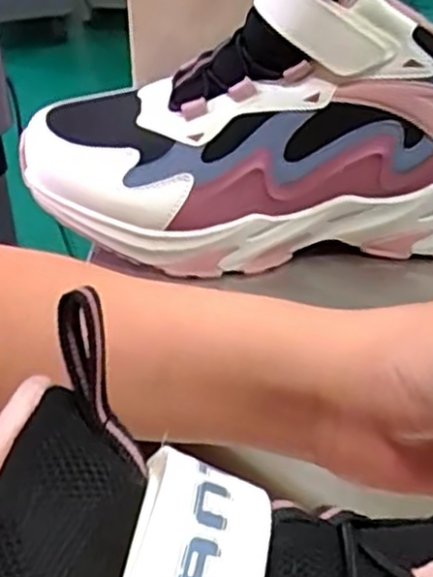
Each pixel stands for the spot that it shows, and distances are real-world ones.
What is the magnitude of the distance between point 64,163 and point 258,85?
0.11 meters

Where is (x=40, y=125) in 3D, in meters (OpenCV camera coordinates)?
(-0.093, -0.087, 0.402)

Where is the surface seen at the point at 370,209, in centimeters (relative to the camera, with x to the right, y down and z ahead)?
(8.0, -4.1, 38.9)

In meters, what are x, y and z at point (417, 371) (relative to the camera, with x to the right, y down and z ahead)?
(0.057, 0.023, 0.210)

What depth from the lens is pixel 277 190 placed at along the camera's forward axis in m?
0.38

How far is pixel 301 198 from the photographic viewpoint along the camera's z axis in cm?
37.8

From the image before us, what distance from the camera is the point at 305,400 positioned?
238 mm

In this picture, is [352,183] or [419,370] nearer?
[419,370]

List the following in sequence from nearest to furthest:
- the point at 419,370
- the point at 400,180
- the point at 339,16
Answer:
1. the point at 419,370
2. the point at 339,16
3. the point at 400,180

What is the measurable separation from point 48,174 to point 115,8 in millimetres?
1934

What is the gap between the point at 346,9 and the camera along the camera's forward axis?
34.3 centimetres

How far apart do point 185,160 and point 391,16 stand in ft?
0.38

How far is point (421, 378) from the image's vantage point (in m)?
0.21

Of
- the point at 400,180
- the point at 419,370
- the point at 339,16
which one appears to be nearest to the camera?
the point at 419,370

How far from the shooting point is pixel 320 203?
0.38m

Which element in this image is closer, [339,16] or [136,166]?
[339,16]

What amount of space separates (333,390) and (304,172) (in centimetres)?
16.8

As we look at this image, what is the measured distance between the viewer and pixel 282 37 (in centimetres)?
35.3

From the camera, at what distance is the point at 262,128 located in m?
0.37

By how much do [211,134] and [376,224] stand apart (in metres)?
0.10

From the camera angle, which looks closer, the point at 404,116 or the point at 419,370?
the point at 419,370

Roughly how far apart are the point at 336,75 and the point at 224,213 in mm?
85

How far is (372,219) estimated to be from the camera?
393 mm
